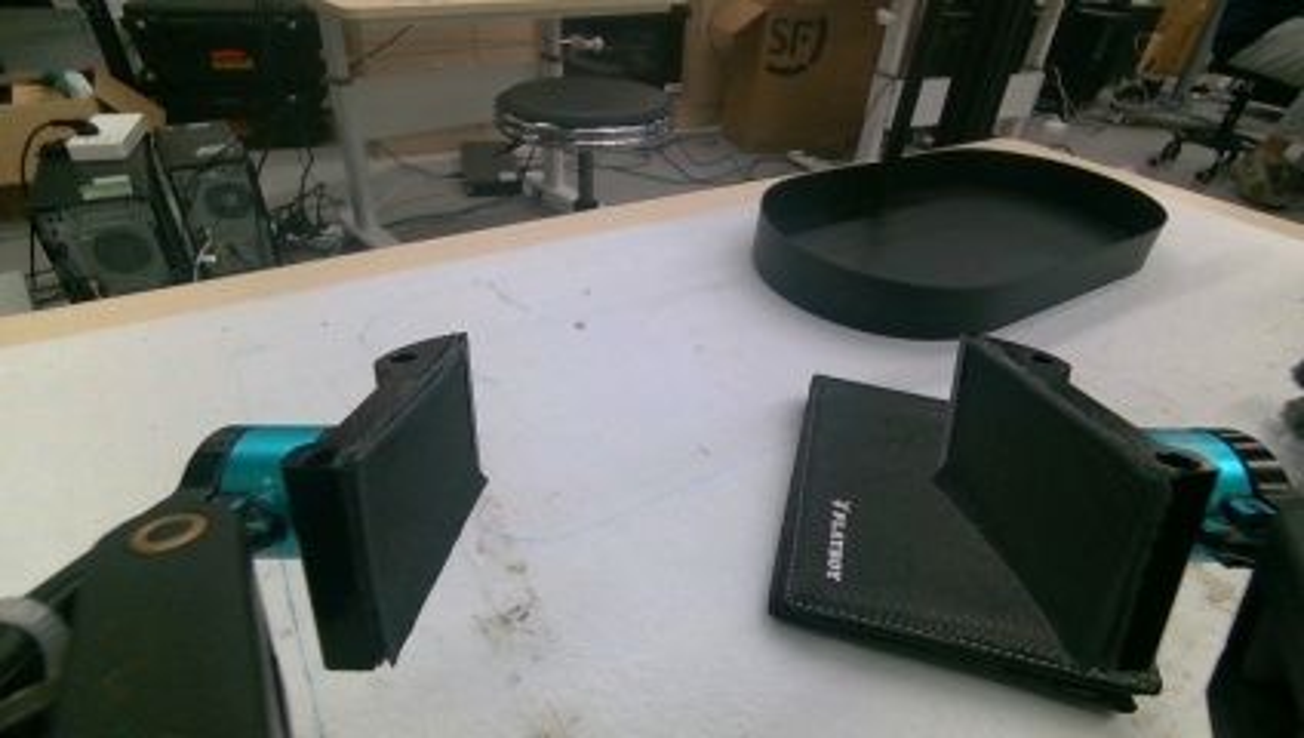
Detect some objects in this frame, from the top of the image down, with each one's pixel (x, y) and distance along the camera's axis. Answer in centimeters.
- black computer tower: [256, 66]; 210.4 cm
- cardboard box: [798, 75]; 247.0 cm
- round black stool: [579, 115]; 107.2 cm
- white power adapter: [118, 133]; 129.3 cm
- office chair: [1228, 139]; 304.7 cm
- black computer tower: [213, 186]; 131.7 cm
- black computer tower: [106, 229]; 111.4 cm
- black oval tray: [945, 244]; 43.3 cm
- black leather wallet: [1019, 527]; 10.5 cm

